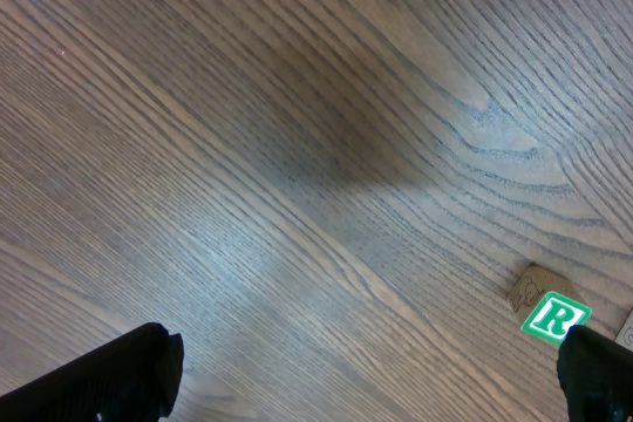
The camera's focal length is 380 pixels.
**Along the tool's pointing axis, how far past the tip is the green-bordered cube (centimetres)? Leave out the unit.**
9.8

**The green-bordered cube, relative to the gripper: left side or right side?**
right

